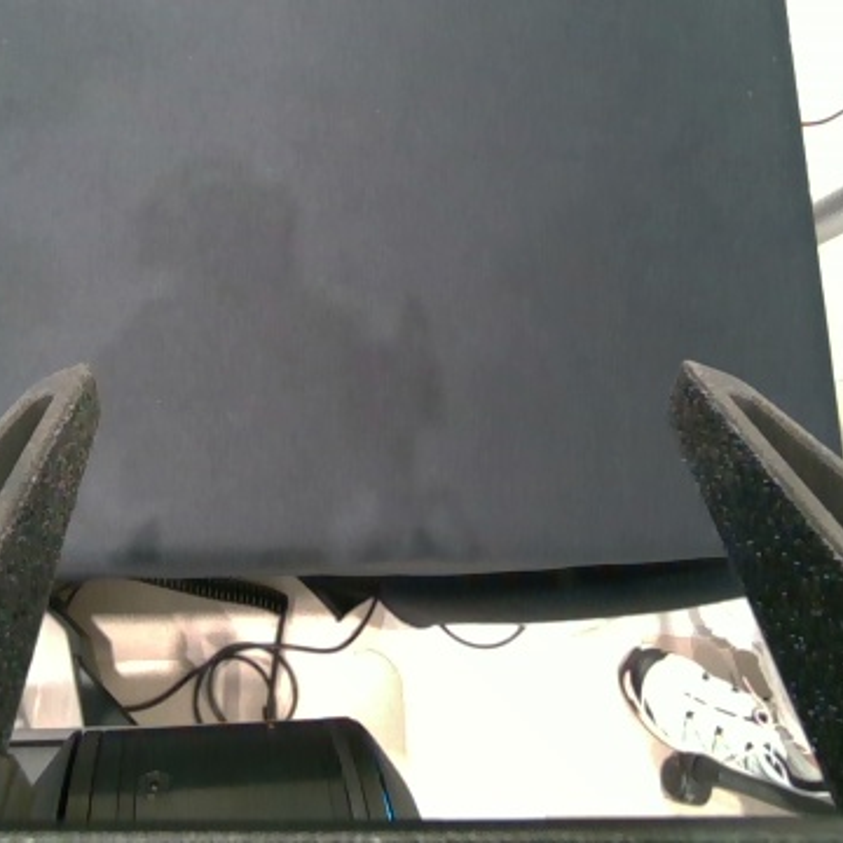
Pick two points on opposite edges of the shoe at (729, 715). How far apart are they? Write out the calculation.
True size ≈ 10.4 cm
Edges: (709, 754), (744, 690)
Size in the image = √((744 − 709)² + (754 − 690)²) = 73 px
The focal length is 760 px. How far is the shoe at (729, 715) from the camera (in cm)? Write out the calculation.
Depth = focal length × true size ÷ size in the image = 760 × 10.4 ÷ 73 = 108.3 cm
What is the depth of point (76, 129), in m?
0.29
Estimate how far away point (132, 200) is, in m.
0.29
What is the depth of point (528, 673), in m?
1.10
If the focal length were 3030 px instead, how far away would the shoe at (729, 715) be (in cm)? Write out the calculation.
Depth = focal length × true size ÷ size in the image = 3030 × 10.4 ÷ 73 = 431.7 cm
